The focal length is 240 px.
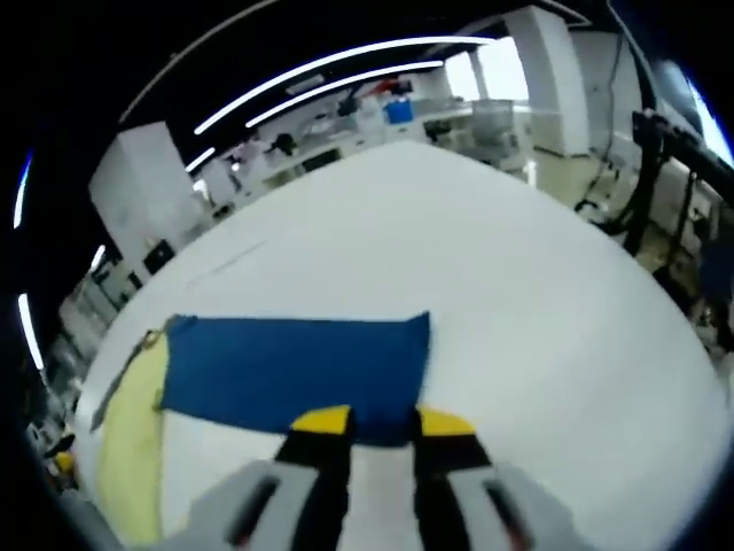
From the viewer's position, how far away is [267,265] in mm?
330

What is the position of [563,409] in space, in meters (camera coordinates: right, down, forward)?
(0.100, 0.061, 0.090)

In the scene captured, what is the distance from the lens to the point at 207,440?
141 millimetres

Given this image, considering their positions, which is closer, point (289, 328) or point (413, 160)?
point (289, 328)

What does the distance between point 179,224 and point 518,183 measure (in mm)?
3151

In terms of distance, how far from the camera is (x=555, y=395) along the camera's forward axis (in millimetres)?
98

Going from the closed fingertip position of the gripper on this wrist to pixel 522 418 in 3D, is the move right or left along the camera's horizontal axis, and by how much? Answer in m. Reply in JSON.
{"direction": "right", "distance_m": 0.065}

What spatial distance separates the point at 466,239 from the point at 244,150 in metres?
4.47

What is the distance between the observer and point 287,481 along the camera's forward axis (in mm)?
50

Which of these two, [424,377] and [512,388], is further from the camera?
[424,377]

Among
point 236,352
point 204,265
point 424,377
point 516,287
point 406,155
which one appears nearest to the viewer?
point 424,377

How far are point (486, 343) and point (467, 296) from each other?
0.144 ft

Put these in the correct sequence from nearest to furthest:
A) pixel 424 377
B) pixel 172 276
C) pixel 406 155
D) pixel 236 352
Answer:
pixel 424 377, pixel 236 352, pixel 406 155, pixel 172 276

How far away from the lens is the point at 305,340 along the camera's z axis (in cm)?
19.1

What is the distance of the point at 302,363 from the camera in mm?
173

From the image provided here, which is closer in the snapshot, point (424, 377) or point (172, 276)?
point (424, 377)

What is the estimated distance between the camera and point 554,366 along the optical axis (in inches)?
4.31

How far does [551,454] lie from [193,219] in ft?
10.04

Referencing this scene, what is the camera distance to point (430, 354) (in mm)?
148

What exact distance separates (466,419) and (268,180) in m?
2.56

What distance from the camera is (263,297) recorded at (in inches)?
10.52

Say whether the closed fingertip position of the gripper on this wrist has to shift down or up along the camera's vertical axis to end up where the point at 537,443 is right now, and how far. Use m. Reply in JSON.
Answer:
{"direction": "down", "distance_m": 0.020}

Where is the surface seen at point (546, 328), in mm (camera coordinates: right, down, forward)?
(110, 22, 128)

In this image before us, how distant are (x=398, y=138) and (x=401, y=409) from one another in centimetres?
233.5

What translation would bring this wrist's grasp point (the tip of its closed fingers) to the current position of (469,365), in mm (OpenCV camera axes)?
(44, -13, 5)

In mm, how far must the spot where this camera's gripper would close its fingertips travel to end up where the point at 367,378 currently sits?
27

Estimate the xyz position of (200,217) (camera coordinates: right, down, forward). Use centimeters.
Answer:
(-195.0, -85.7, 201.1)
